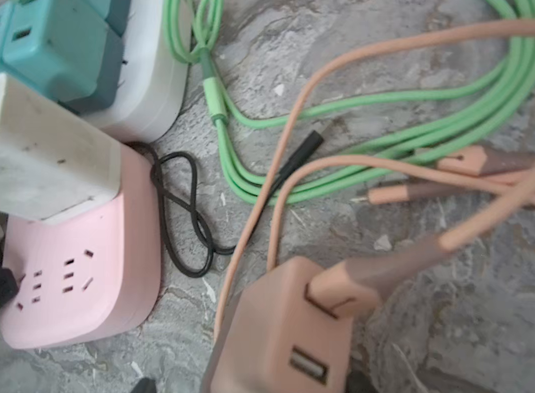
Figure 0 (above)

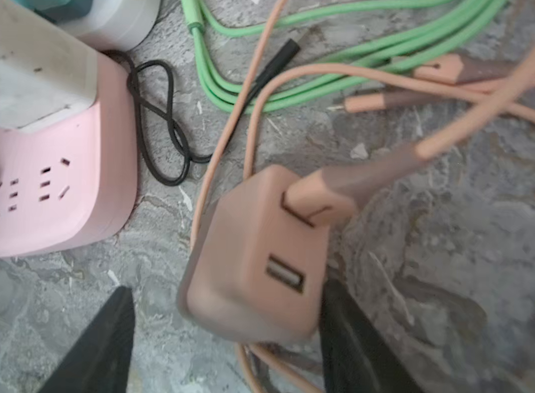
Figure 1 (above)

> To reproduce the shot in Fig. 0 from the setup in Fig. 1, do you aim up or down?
Up.
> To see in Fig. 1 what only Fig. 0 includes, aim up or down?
Up.
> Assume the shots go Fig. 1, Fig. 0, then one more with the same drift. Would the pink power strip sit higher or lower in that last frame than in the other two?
Lower.
